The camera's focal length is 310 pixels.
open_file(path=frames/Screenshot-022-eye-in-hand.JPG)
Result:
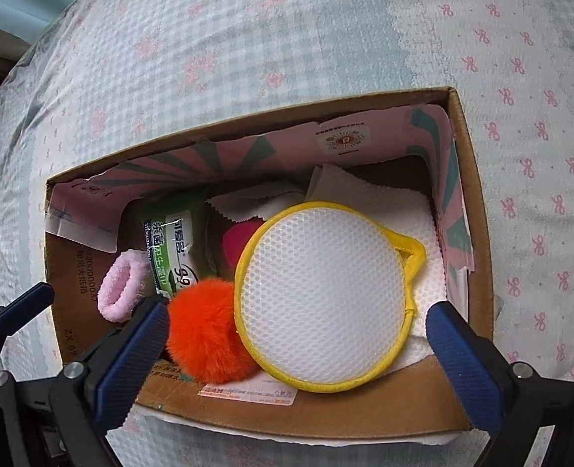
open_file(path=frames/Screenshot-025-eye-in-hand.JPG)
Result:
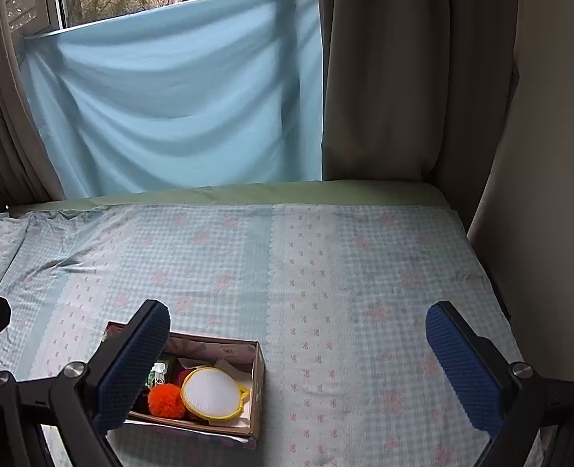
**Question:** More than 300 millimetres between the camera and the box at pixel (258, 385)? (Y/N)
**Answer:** Y.

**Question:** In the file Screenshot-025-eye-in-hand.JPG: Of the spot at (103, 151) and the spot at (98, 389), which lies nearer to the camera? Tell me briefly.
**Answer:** The spot at (98, 389) is the nearer one.

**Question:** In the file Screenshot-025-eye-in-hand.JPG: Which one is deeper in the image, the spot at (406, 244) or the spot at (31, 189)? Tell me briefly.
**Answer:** The spot at (31, 189), I'd say.

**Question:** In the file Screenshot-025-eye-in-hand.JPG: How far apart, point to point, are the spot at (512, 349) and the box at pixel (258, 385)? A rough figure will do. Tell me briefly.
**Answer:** Roughly 524 millimetres.

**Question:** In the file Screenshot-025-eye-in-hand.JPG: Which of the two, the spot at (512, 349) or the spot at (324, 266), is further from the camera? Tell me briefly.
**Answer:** the spot at (324, 266)

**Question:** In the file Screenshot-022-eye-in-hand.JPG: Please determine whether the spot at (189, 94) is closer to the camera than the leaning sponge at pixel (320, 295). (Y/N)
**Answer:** N.

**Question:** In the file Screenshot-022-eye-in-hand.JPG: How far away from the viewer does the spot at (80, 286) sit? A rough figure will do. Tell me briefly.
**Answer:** Roughly 238 millimetres.

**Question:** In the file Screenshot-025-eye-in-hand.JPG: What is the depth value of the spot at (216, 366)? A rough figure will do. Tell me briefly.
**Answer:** About 528 millimetres.

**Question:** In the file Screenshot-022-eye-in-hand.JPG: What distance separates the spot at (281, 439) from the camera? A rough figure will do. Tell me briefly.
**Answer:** 139 millimetres.

